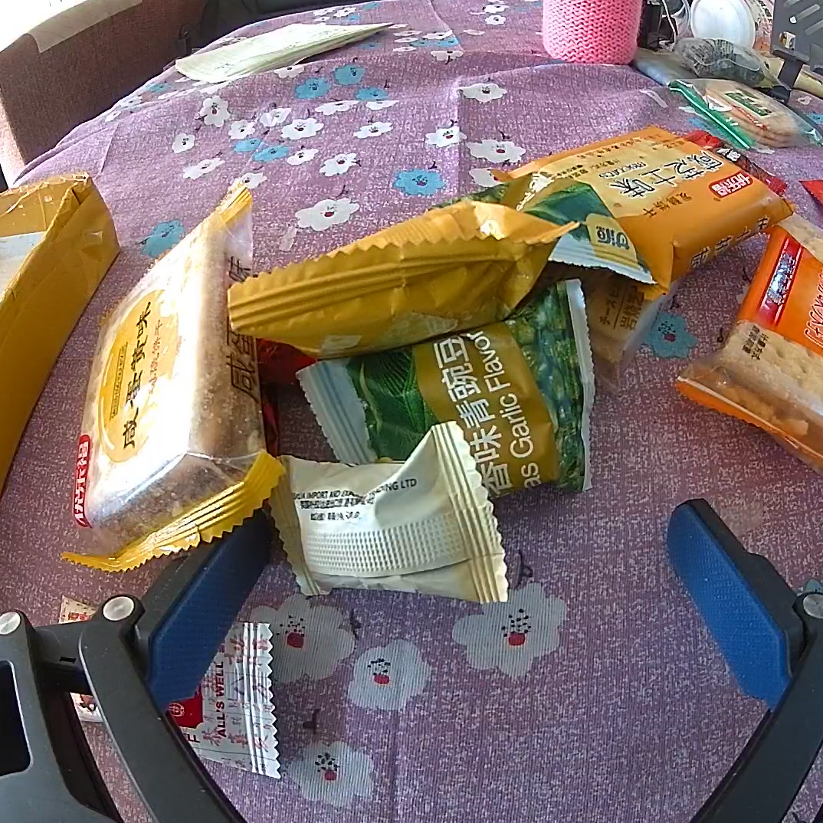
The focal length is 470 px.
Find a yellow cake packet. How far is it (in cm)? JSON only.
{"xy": [450, 268], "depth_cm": 9.1}
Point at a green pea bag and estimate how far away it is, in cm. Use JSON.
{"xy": [514, 379], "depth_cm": 10.0}
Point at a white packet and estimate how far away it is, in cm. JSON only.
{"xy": [412, 524], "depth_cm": 8.1}
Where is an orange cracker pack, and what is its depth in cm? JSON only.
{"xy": [791, 368], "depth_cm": 11.6}
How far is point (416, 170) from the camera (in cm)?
20.3
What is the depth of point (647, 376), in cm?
13.8
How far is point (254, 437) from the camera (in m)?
0.09
